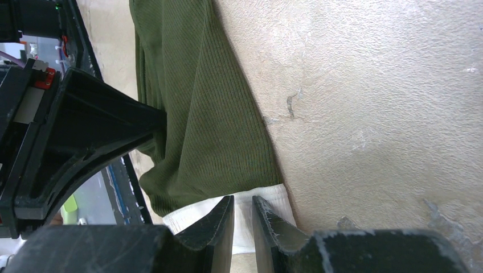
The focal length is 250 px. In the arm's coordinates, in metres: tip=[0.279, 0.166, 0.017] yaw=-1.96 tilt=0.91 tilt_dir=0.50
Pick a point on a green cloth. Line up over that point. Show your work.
Green cloth: at (210, 152)
Spot straight below the gripper: (260, 192)
Offset right in the picture: about -0.031 m
Offset up in the picture: about 0.024 m
Picture right, in the arm's axes = (cos(yaw), sin(yaw)) = (cos(-1.96), sin(-1.96)) = (-0.379, -0.925)
Picture up, in the arm's axes = (-sin(yaw), cos(yaw)) = (0.925, -0.379)
Move = offset right * picture right + offset up * picture up = -0.031 * (-0.379, -0.925) + 0.024 * (0.925, -0.379) = (0.034, 0.020) m
Target = tip + move = (0.279, 0.166) + (0.034, 0.020) = (0.313, 0.186) m
Length of the move = sqrt(0.034^2 + 0.020^2) = 0.039 m
Lined up to begin with (within 0.02 m)? 0.039 >= 0.02, so no
